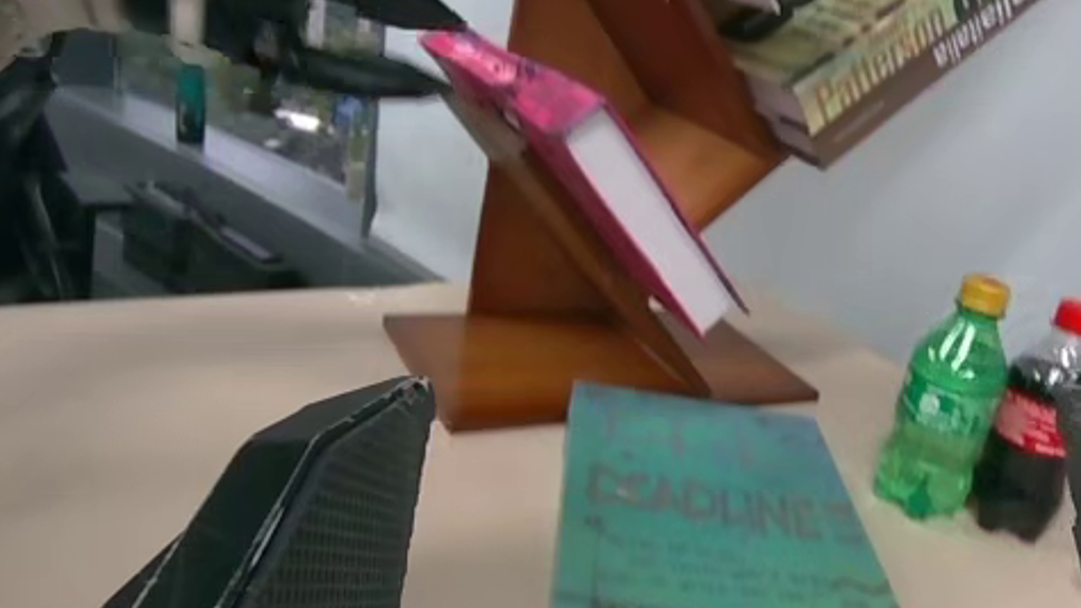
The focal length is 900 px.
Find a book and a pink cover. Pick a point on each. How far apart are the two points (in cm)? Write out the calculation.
Book: pixel (724, 586), depth: about 40.9 cm
Pink cover: pixel (531, 96), depth: about 46.6 cm
Offset across the image: about 25.5 cm
Depth offset = 46.6 - 40.9 = 5.7 cm
Total distance = sqrt(offset across the image^2 + depth offset^2) = sqrt(25.5^2 + 5.7^2) = 26.1 cm
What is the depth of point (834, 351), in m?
0.793
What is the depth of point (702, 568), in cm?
42.0
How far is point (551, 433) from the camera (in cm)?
57.9
